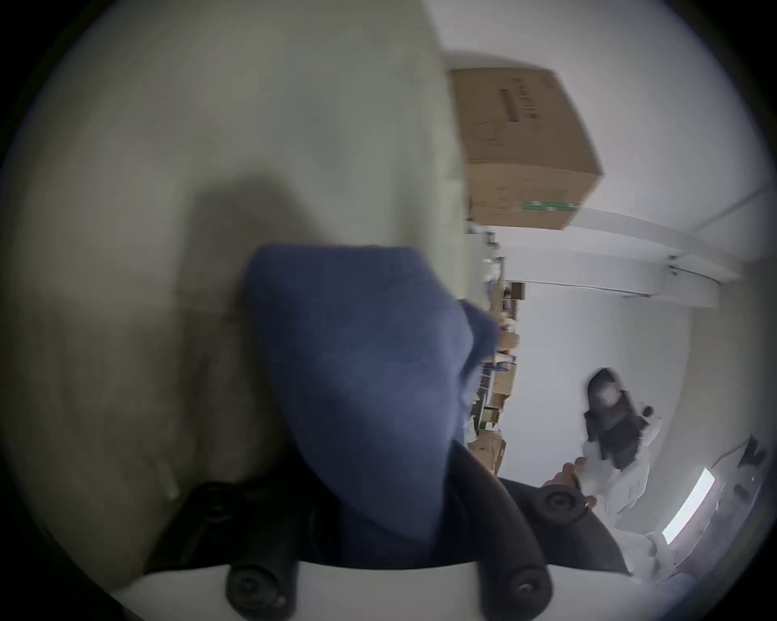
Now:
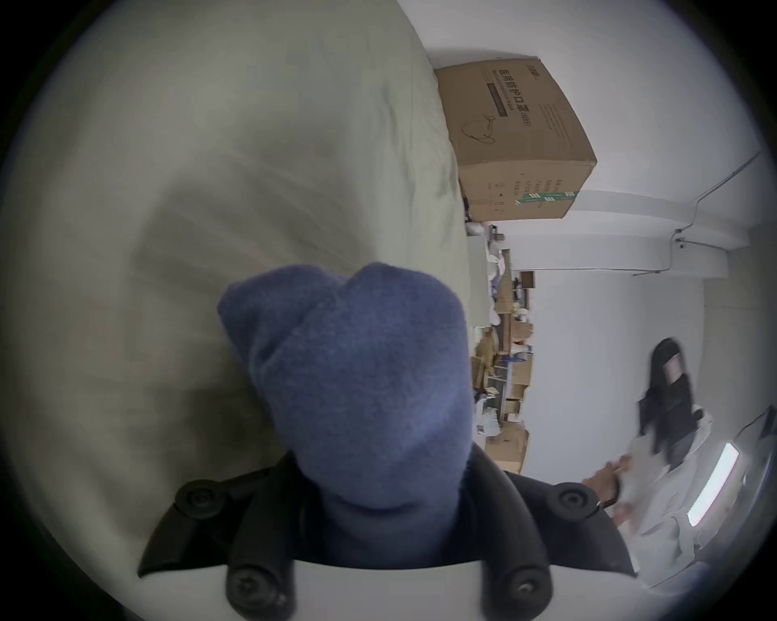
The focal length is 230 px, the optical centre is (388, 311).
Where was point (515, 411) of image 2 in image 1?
[493, 420]
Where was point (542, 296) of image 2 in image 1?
[531, 309]
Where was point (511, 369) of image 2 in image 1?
[493, 377]
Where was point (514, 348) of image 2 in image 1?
[498, 357]
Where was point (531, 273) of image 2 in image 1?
[521, 285]
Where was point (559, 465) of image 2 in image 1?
[534, 478]
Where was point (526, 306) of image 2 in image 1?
[513, 316]
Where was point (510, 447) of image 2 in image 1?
[486, 455]
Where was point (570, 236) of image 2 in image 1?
[564, 252]
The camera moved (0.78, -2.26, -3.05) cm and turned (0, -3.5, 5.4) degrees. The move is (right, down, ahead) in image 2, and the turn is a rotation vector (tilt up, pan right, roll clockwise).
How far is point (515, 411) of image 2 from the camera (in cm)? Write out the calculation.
Match in image 1: (493, 420)
Lens distortion: too large to triangulate
Estimated depth ≈ 260.8 cm
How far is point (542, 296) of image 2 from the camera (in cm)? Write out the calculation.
Match in image 1: (531, 309)
Lens distortion: too large to triangulate
Estimated depth ≈ 246.9 cm
